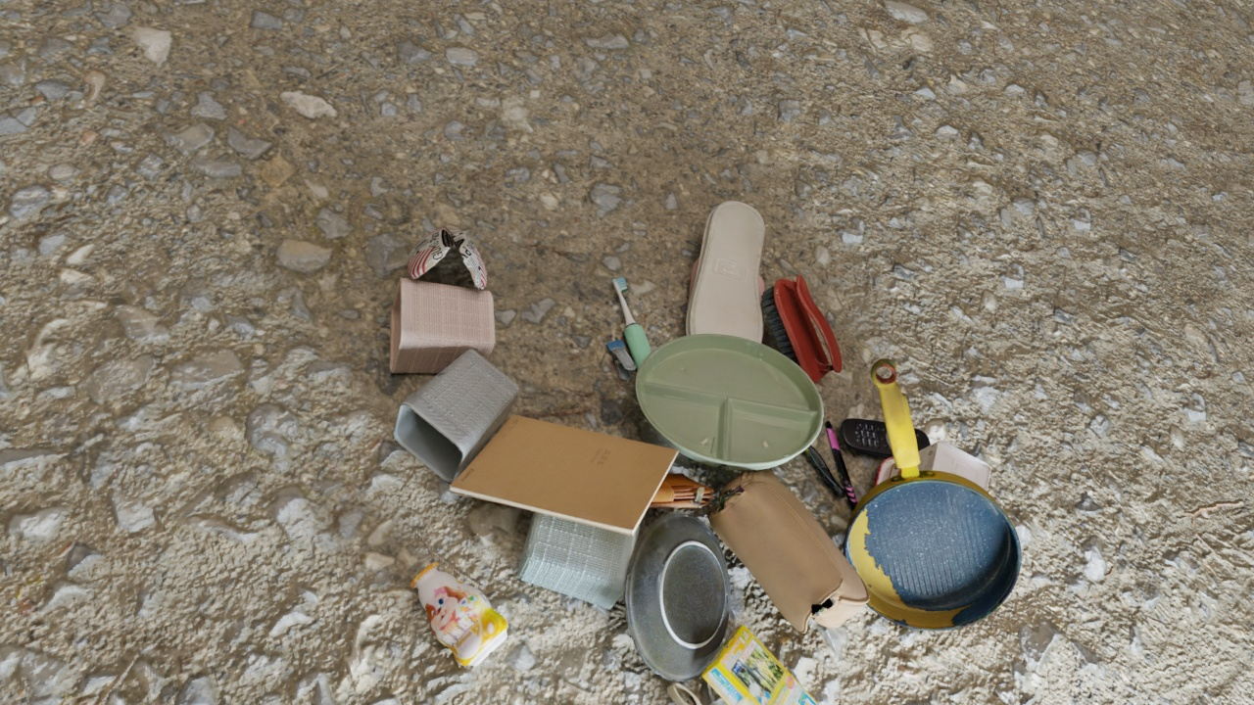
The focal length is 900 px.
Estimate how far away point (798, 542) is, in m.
0.98
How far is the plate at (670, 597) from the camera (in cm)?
97.6
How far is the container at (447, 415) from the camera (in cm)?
102.0
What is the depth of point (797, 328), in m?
1.17
